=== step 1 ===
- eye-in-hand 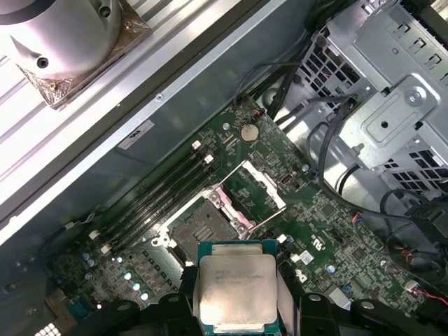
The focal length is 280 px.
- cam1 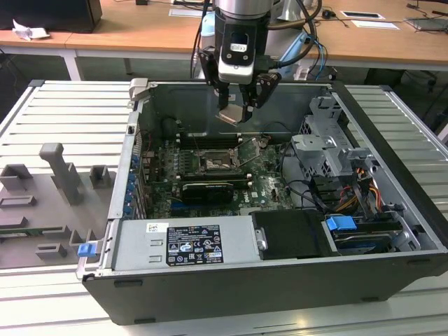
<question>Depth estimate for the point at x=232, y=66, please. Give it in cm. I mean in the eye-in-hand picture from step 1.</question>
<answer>The point at x=232, y=66 lies at roughly 21.5 centimeters from the camera.</answer>
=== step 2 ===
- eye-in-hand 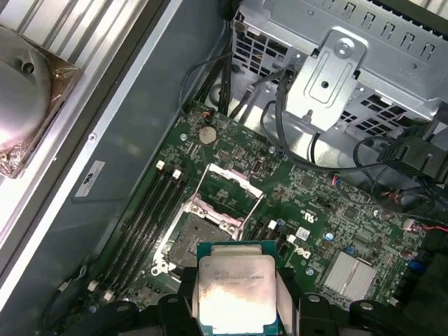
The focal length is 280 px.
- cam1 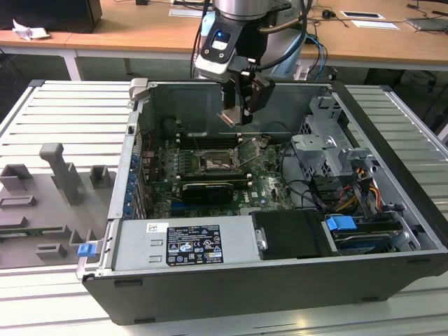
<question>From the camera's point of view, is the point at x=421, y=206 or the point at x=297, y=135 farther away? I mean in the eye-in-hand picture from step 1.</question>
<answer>Between the point at x=297, y=135 and the point at x=421, y=206, the one lying at greater depth is the point at x=297, y=135.</answer>
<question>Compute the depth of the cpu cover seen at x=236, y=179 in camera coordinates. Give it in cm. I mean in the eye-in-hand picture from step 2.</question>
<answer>The cpu cover seen at x=236, y=179 lies at roughly 30.9 centimeters from the camera.</answer>
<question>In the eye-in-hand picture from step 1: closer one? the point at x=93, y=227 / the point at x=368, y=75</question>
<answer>Between the point at x=93, y=227 and the point at x=368, y=75, the one more in the foreground is the point at x=368, y=75.</answer>
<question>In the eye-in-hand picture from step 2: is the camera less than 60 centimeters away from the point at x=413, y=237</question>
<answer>Yes.</answer>
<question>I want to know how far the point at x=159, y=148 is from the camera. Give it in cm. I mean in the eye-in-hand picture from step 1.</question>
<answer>The distance between the camera and the point at x=159, y=148 comes out to 27.3 centimeters.</answer>
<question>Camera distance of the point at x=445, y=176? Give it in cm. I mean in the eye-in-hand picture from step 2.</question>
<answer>The point at x=445, y=176 sits 23.5 centimeters from the camera.</answer>
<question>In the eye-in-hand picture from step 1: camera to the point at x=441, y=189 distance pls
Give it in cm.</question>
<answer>The depth of the point at x=441, y=189 is 26.2 centimeters.</answer>
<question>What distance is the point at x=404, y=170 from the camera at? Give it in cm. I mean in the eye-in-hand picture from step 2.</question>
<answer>The point at x=404, y=170 lies at roughly 25.3 centimeters from the camera.</answer>
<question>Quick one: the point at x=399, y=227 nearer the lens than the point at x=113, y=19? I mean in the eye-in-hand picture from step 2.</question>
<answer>Yes.</answer>
